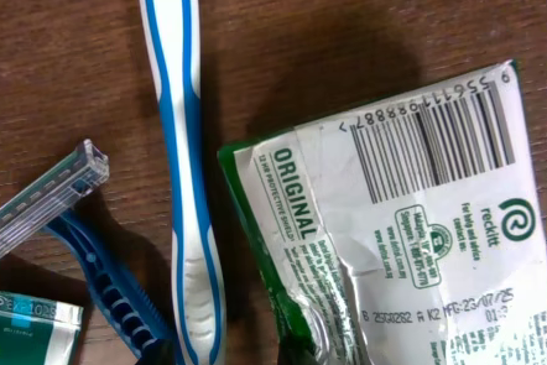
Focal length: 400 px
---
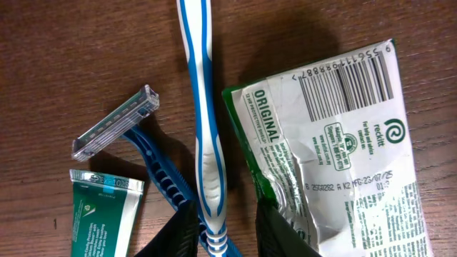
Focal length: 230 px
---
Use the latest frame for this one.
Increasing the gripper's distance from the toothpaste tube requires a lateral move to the right.
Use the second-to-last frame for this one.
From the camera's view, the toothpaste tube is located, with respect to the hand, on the left.
